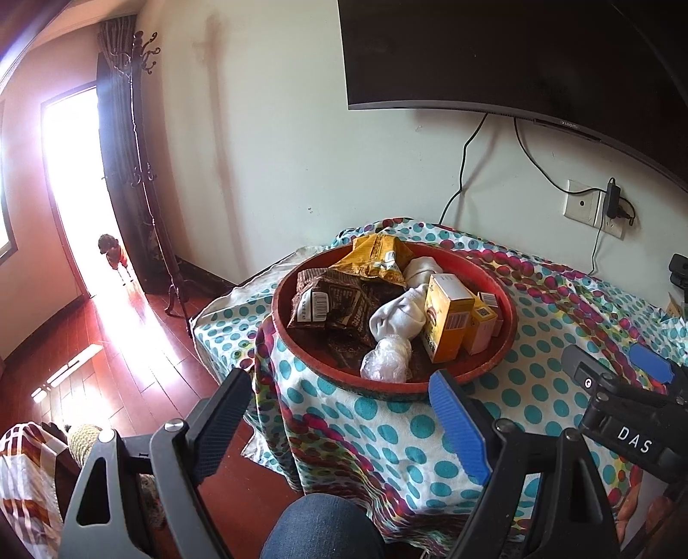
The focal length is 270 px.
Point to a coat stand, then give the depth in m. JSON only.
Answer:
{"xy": [145, 171], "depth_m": 0.902}

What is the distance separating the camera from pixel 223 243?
4.372 ft

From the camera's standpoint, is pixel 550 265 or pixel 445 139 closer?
pixel 550 265

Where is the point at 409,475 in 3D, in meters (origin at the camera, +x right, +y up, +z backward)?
(0.075, -0.193, -0.231)

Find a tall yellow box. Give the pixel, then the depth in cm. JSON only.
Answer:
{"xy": [447, 316], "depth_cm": 23.9}

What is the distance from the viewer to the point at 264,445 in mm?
746

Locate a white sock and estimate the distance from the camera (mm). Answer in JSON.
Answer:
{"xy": [397, 316], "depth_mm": 281}

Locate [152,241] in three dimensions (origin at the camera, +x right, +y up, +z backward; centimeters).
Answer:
(-152.6, 45.4, -172.2)

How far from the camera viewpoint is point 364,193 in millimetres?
705

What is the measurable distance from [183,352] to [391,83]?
1.35 m

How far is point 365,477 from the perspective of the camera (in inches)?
13.54

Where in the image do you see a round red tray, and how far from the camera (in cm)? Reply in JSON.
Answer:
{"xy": [503, 296], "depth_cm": 31.9}

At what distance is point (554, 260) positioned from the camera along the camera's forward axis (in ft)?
1.53

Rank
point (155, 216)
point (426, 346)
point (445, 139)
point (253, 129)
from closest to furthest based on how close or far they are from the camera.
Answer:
point (426, 346) → point (445, 139) → point (253, 129) → point (155, 216)

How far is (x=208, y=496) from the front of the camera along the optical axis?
0.59 m

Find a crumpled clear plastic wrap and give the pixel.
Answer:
(384, 363)

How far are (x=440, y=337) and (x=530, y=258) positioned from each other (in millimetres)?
423

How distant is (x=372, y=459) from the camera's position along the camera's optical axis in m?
0.28

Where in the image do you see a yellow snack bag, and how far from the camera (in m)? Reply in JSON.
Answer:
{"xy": [379, 257], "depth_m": 0.392}

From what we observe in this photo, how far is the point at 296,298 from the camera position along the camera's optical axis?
32.8cm

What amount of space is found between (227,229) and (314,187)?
666 millimetres

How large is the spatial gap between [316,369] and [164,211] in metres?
2.18

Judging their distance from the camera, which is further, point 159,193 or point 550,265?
point 159,193
